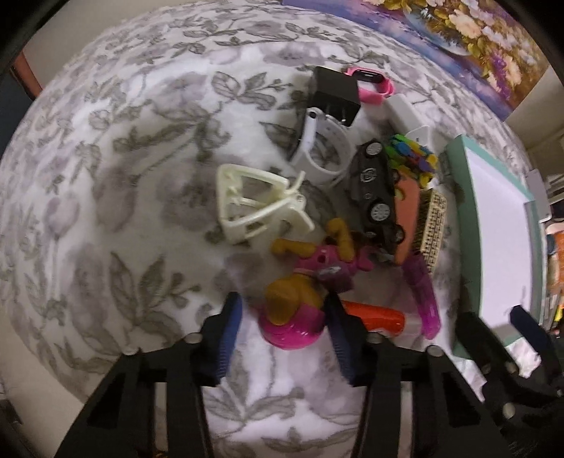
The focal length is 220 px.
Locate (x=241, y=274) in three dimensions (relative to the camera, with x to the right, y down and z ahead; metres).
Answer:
(-0.024, 0.020, 0.129)

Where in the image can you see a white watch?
(324, 147)

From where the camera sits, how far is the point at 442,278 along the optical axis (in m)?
0.15

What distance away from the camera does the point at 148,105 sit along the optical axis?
158 millimetres

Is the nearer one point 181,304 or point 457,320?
point 181,304

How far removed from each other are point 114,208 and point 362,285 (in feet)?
0.62

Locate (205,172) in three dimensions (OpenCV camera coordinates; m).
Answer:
(-0.056, -0.051, 0.147)

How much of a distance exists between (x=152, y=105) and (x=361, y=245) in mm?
230

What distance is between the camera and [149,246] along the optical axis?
124mm

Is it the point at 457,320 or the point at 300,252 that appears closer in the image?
the point at 300,252

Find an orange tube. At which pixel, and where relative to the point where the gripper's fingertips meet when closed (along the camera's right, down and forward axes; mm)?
(373, 317), offset (52, 8, -22)

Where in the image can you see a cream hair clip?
(253,204)

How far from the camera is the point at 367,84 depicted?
215 mm

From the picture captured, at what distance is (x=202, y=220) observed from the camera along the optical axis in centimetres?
13.6

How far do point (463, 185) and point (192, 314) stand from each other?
0.29 m

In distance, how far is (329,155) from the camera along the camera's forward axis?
168mm

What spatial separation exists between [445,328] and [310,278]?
0.14 meters

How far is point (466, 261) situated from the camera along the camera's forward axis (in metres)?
0.16

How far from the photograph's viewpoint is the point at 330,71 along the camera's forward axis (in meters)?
0.16

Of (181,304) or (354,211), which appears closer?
(181,304)
